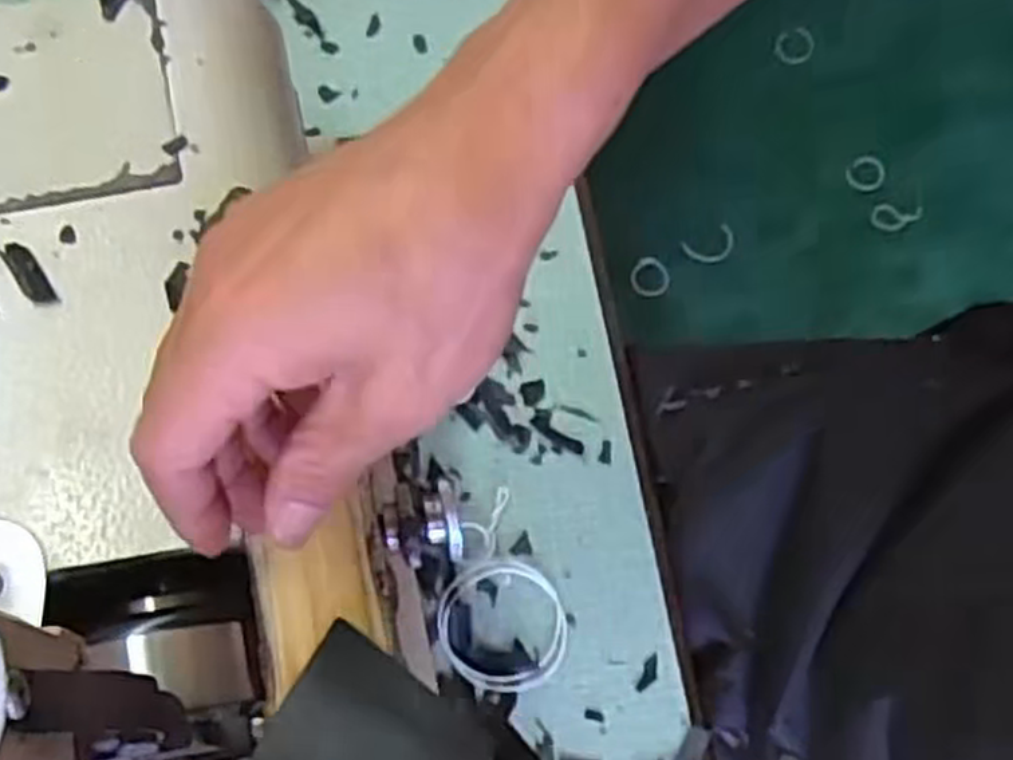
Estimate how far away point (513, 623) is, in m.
0.464
